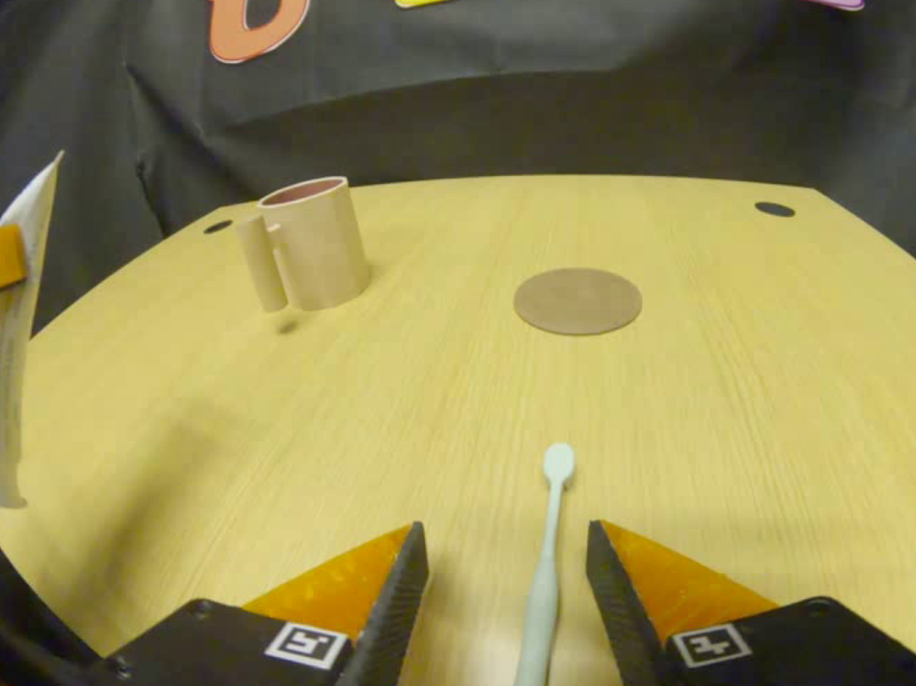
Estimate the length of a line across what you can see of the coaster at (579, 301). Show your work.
Actual size ~ 9.8 cm
Opposite edges: (513, 301), (641, 301)
Size in pixels = 641 - 513 = 128 px
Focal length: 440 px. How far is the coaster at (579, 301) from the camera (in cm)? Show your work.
Distance from the camera = focal length * actual size / size in pixels = 440 * 9.8 / 128 = 33.7 cm
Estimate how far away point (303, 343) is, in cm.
31.0
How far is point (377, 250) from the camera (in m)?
0.451
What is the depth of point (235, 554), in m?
0.158
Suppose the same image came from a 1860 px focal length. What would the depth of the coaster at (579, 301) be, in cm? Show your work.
Distance from the camera = focal length * actual size / size in pixels = 1860 * 9.8 / 128 = 142.4 cm
